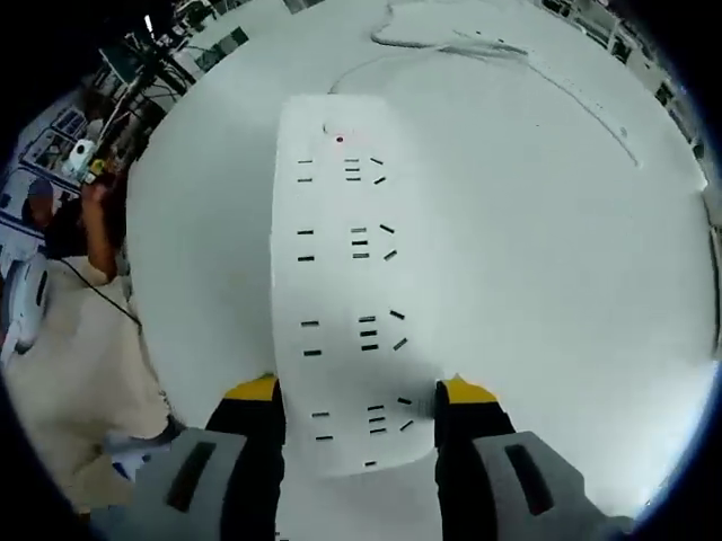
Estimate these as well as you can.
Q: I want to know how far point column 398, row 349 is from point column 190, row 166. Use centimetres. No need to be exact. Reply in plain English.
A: Taking depth into account, point column 398, row 349 and point column 190, row 166 are 31 centimetres apart.
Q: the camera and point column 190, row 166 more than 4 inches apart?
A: Yes.
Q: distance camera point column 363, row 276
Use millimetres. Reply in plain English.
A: Point column 363, row 276 has a depth from the camera of 98 millimetres.
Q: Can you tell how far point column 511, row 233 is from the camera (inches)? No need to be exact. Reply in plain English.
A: The estimated depth of point column 511, row 233 from the camera is 5 inches.
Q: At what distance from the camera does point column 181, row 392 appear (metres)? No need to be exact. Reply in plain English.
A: Relative to the camera, point column 181, row 392 sits at a depth of 0.17 metres.
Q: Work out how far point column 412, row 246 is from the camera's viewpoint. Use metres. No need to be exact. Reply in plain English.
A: From the lens, point column 412, row 246 is about 0.10 metres away.
